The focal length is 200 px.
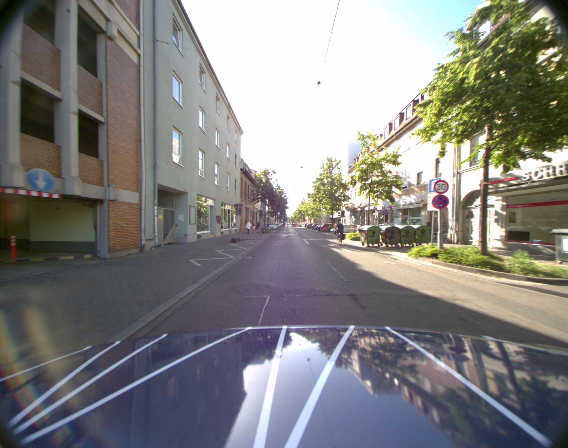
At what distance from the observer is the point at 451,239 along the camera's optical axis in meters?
15.2

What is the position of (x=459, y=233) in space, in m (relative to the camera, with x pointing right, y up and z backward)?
(12.77, -0.53, -14.59)

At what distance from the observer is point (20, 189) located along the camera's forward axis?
469 cm

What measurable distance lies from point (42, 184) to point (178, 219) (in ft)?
23.6

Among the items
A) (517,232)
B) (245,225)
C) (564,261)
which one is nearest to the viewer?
(564,261)

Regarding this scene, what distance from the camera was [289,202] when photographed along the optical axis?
5397 cm

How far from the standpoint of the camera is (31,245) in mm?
7619

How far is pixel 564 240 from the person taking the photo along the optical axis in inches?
272

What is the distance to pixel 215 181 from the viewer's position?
17.1 metres

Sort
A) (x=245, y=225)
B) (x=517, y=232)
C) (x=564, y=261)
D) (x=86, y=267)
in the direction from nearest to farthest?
(x=86, y=267) < (x=564, y=261) < (x=517, y=232) < (x=245, y=225)

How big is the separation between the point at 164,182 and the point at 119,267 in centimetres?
497

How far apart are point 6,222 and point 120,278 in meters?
8.06

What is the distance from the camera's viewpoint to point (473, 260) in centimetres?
689

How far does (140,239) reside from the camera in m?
8.62

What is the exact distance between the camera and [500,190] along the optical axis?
408 inches

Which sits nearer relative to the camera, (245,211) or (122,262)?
(122,262)

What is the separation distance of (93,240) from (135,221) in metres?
1.55

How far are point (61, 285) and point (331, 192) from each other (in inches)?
1135

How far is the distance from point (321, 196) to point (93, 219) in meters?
32.2

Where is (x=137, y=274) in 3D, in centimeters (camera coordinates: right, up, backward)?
(-446, -147, -605)

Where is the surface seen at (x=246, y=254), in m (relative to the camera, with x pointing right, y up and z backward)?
(-2.13, -1.56, -11.10)

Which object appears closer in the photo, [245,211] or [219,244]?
[219,244]

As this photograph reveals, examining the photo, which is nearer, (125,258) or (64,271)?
(64,271)
